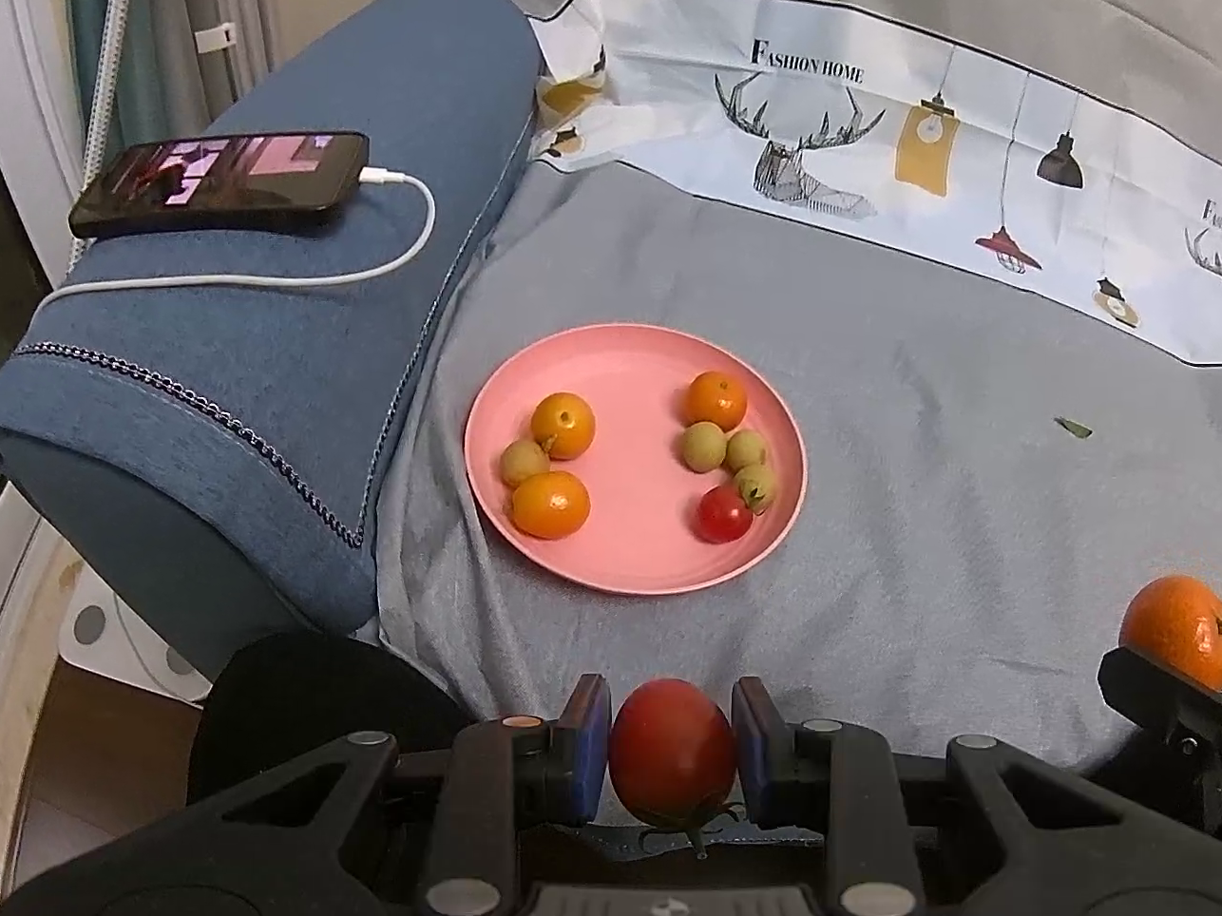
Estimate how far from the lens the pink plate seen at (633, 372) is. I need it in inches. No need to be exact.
18
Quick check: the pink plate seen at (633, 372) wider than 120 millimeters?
Yep
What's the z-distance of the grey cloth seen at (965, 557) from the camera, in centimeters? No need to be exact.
43
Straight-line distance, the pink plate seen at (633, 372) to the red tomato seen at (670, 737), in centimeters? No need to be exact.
36
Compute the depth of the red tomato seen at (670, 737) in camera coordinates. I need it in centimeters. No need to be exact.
12
